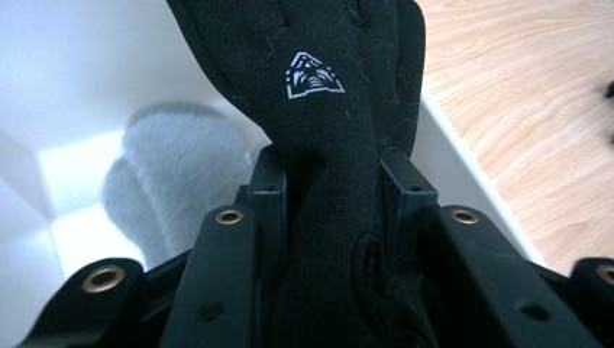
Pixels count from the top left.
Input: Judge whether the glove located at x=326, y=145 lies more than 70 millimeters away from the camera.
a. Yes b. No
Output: a
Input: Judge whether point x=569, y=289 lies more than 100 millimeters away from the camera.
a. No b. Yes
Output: a
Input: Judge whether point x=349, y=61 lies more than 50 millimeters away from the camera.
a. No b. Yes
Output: b
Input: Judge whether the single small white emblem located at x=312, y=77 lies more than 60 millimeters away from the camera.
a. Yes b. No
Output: a
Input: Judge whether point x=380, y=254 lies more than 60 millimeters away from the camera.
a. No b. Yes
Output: b
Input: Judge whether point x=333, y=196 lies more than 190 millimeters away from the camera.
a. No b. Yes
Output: a
